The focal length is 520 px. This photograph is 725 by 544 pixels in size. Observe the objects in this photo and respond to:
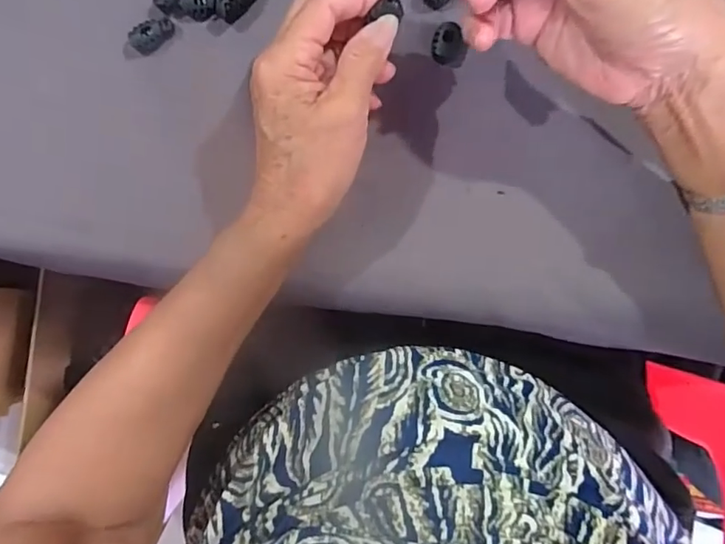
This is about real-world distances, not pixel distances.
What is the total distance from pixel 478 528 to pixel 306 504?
89 mm

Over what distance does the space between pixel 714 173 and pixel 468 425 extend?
17.5 centimetres

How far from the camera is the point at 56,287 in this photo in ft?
2.13

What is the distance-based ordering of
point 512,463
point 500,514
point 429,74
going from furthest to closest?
point 429,74
point 512,463
point 500,514

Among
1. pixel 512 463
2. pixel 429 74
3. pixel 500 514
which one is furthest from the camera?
pixel 429 74

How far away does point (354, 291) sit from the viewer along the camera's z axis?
12.34 inches

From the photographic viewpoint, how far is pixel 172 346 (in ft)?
0.88

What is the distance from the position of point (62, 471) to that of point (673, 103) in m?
0.35

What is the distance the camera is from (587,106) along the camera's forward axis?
316mm

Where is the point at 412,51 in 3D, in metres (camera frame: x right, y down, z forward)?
(0.029, -0.138, 0.326)

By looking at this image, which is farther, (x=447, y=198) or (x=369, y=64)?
(x=447, y=198)

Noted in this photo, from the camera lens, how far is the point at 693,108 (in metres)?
0.25

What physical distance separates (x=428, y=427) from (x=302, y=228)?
5.24 inches

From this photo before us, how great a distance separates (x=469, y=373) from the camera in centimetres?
33.6

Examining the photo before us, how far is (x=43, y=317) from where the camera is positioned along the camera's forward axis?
65.2cm

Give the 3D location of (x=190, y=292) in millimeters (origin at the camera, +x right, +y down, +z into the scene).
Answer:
(-93, 11, 268)

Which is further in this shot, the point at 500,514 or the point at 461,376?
the point at 461,376

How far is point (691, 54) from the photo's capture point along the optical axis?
0.761ft

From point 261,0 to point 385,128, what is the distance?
11.5 centimetres

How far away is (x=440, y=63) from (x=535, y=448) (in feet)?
0.76

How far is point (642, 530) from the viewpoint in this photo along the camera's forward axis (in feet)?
1.01

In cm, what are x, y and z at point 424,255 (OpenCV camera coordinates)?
(3.6, -1.0, 31.8)

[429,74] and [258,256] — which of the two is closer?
[258,256]
